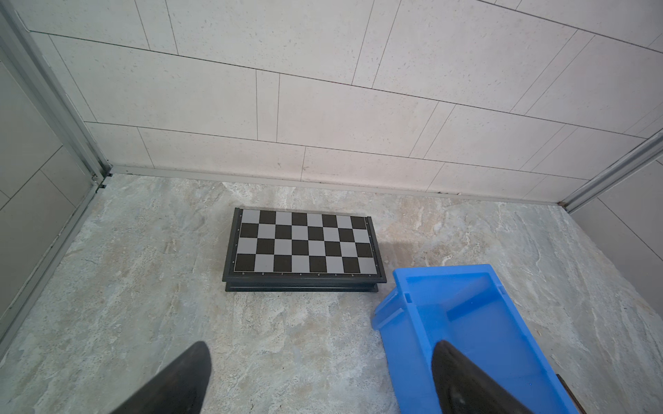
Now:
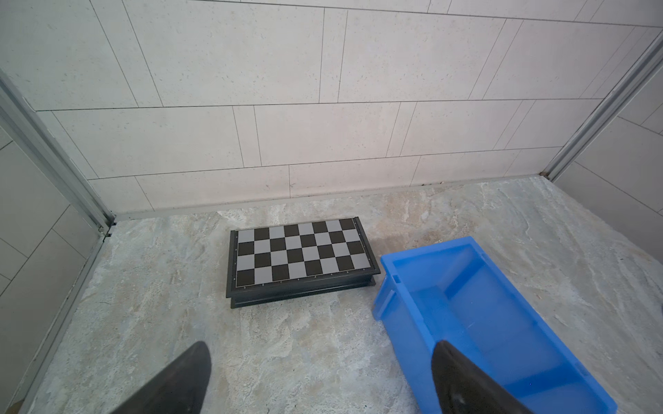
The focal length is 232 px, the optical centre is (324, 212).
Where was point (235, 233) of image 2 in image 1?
[240, 211]
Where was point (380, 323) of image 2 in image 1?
[377, 333]
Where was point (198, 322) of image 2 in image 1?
[189, 300]
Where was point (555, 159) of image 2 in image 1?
[578, 191]
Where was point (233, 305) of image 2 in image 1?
[228, 288]
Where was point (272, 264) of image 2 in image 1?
[275, 253]
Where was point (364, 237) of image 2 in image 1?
[374, 240]
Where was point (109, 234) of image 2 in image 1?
[103, 185]
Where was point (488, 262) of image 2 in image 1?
[504, 295]
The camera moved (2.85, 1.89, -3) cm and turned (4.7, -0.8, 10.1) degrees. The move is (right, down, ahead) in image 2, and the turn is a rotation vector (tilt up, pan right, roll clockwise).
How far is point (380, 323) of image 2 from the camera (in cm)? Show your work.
Same point in image 1: (377, 333)
Lens distortion: small, but non-square pixels can throw off triangulation
Depth ≈ 36.2 cm
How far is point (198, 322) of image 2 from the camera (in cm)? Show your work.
Same point in image 1: (189, 300)
Lens distortion: small, but non-square pixels can throw off triangulation
Depth ≈ 34.8 cm
